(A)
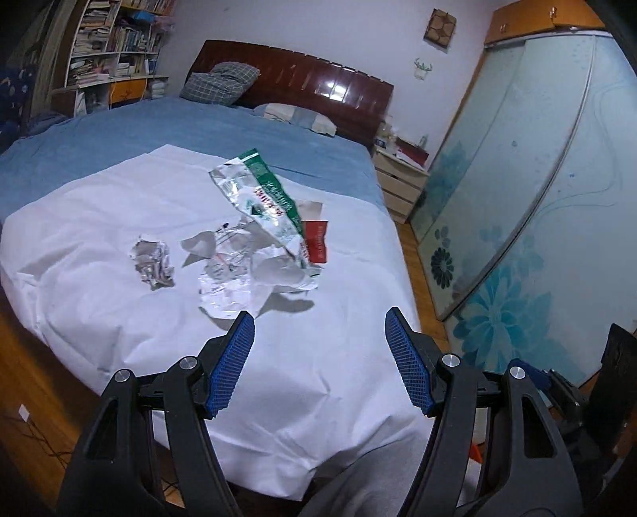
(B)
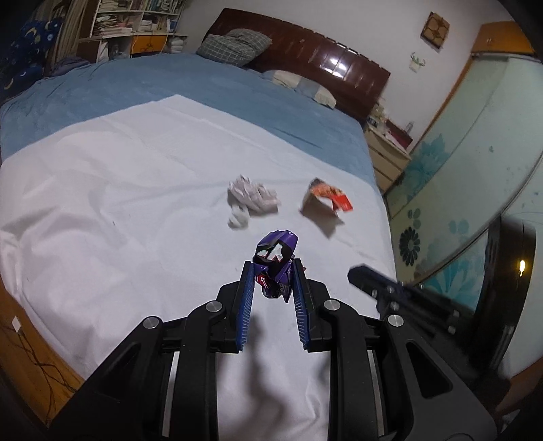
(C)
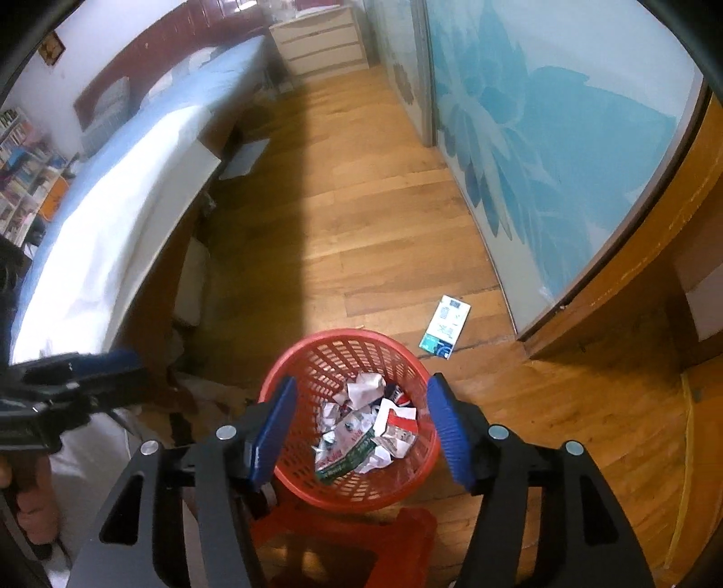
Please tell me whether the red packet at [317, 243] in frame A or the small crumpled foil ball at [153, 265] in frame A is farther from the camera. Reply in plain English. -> Farther: the red packet
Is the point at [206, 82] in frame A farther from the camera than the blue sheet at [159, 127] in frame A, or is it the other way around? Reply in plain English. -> The point at [206, 82] in frame A lies farther out.
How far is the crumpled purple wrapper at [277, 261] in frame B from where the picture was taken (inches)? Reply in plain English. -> Maybe 4.8 inches.
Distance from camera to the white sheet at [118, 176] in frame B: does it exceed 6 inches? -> Yes.
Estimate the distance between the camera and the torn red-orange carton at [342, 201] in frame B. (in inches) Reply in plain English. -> Looks like 14.5 inches.
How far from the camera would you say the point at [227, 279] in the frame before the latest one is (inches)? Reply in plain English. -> It's 8.4 inches away.
